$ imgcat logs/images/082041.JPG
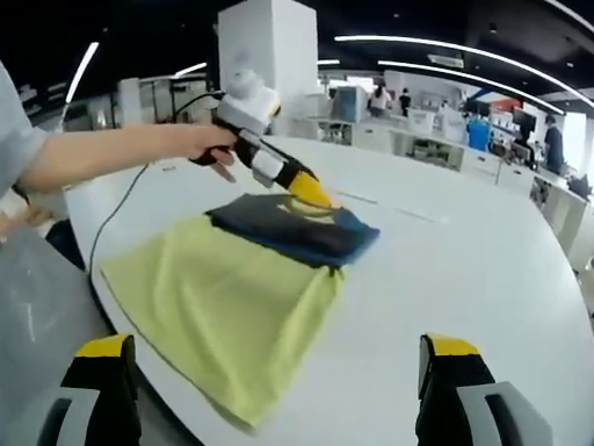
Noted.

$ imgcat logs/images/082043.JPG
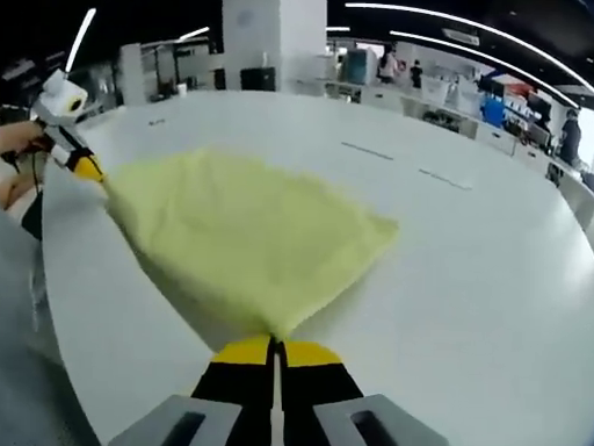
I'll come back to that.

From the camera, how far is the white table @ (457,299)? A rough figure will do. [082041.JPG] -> About 30 centimeters.
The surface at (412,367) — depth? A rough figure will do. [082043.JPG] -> About 14 centimeters.
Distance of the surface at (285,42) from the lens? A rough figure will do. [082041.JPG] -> About 256 centimeters.
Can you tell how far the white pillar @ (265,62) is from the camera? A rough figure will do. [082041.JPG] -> About 261 centimeters.
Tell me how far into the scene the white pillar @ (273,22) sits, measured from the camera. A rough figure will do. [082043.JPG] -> About 219 centimeters.
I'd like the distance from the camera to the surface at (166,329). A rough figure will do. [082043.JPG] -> About 16 centimeters.
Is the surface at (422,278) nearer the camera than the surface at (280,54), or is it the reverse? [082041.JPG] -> The surface at (422,278).
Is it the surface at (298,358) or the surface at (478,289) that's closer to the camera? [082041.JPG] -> The surface at (298,358).
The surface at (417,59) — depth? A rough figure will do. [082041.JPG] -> About 488 centimeters.
